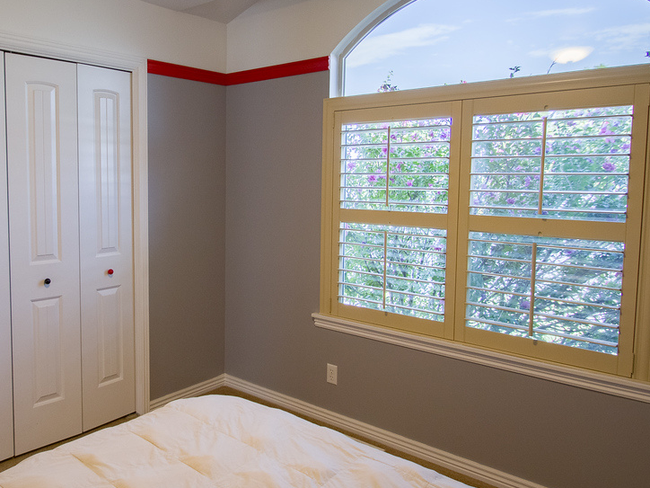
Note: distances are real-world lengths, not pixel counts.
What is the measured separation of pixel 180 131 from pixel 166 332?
4.08ft

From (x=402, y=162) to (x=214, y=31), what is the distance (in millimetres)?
1561

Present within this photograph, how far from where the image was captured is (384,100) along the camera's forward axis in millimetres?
2781

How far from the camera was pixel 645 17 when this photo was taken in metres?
2.28

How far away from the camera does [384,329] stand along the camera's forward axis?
9.44ft

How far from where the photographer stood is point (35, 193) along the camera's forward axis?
2417mm

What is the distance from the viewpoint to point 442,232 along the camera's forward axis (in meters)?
2.67

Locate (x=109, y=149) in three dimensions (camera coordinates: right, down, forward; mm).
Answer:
(-1190, -521, 2740)

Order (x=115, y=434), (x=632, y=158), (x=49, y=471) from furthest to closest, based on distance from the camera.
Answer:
1. (x=632, y=158)
2. (x=115, y=434)
3. (x=49, y=471)

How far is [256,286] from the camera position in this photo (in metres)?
3.40

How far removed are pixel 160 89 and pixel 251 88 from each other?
1.94 ft

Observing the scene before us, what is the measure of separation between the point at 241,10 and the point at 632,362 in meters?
2.74

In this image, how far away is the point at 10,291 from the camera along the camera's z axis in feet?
7.75

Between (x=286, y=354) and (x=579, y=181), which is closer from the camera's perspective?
(x=579, y=181)

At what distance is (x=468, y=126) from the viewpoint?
255cm

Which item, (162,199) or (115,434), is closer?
(115,434)

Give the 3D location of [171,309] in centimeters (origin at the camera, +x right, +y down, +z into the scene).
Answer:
(-96, 41, 318)

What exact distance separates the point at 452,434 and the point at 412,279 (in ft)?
2.52

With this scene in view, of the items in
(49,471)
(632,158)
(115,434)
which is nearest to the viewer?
(49,471)

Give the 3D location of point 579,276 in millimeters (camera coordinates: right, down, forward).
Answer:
(1016, 129, 2366)

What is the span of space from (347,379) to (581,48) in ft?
6.39

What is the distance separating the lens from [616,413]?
7.72 feet

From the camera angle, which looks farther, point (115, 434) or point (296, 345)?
point (296, 345)
